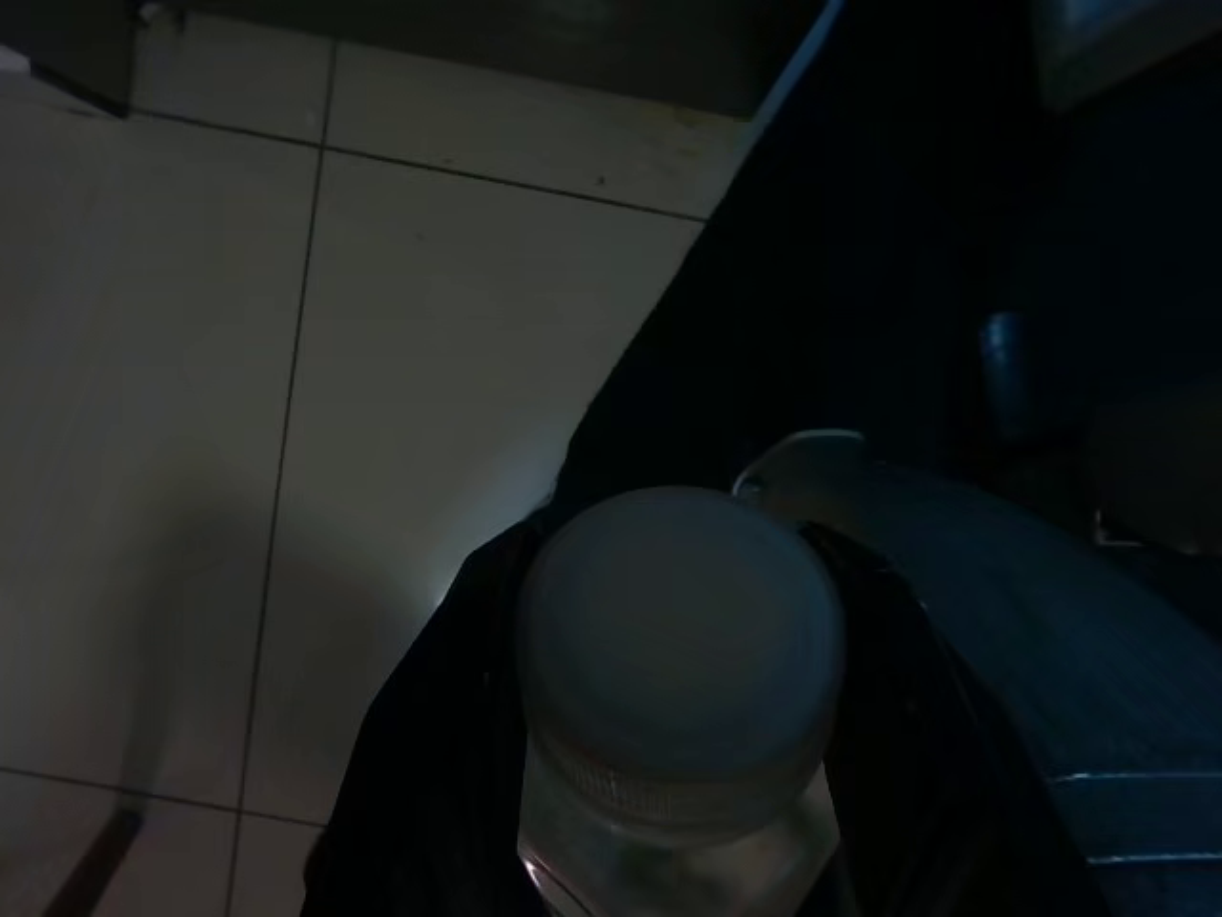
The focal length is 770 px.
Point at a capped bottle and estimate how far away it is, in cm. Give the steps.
Position in the image: (682, 652)
Edges: (522, 702), (837, 702)
Span in the image = 837 − 522 = 315 px
Actual span ≈ 3.3 cm
Depth = focal length × actual span / span in the image = 770 × 3.3 / 315 = 8.1 cm
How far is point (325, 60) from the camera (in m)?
0.587
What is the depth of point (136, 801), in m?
0.743
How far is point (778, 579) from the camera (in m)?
0.086
